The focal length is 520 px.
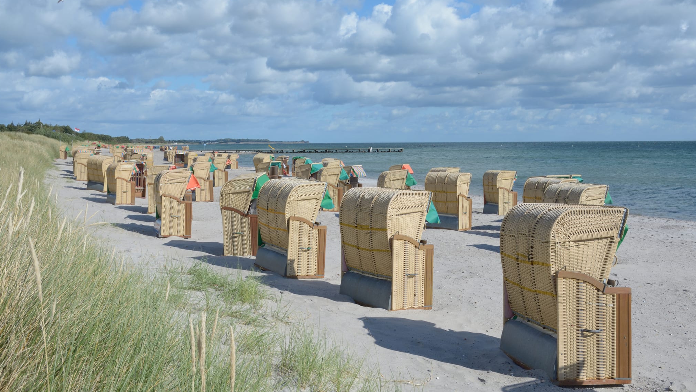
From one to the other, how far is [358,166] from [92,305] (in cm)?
1651

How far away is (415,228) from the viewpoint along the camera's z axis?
7221 mm

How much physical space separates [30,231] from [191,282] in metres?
3.21

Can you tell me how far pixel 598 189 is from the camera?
10627mm

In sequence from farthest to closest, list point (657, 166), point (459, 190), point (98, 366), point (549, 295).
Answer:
point (657, 166), point (459, 190), point (549, 295), point (98, 366)

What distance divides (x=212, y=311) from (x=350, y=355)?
1331 millimetres

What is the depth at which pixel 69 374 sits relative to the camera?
230cm

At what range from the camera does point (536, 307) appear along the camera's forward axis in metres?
5.04

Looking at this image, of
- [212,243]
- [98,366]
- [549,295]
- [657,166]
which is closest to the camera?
[98,366]

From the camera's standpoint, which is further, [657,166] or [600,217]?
[657,166]

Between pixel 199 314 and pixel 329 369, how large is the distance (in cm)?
146

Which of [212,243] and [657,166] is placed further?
[657,166]

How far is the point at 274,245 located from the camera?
901cm

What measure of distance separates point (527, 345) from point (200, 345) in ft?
14.1

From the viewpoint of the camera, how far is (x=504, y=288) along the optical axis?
217 inches

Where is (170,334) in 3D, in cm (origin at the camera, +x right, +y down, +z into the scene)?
(-109, 85, 318)

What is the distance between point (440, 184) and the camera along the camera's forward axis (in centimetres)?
1483

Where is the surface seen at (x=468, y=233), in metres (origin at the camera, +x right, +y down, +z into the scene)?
(3.31, 1.04, 14.26)

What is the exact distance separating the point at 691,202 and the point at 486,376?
24059 mm

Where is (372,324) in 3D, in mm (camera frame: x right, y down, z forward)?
(294, 1560, 6279)

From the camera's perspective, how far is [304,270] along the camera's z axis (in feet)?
28.1

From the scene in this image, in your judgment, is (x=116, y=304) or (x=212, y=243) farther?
(x=212, y=243)

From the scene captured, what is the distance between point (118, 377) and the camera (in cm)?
236
